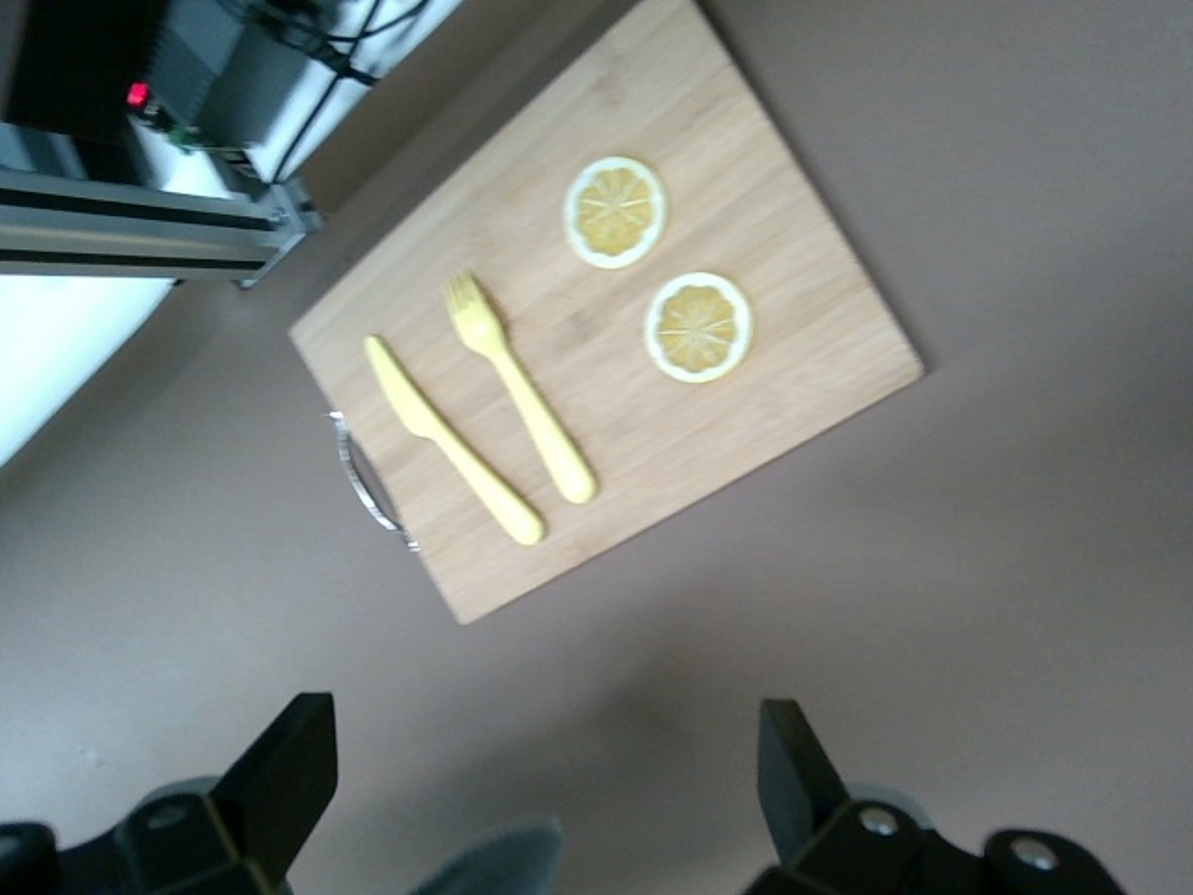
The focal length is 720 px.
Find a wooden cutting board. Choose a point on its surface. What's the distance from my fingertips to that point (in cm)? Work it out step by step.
Where the fingertips would meet: at (553, 713), depth ≈ 16.4 cm
Wooden cutting board: at (657, 94), depth ≈ 38.1 cm
Ahead = object depth - fingertip depth = 38.1 - 16.4 = 21.7 cm
Right of the fingertips ≈ 4.0 cm
Down from the fingertips ≈ -24.9 cm
Distance = √(ahead² + right² + down²) = √(21.7² + 4.0² + (-24.9)²) = 33.3 cm
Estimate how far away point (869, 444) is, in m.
0.388
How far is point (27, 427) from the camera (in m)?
0.566
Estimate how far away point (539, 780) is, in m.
0.507
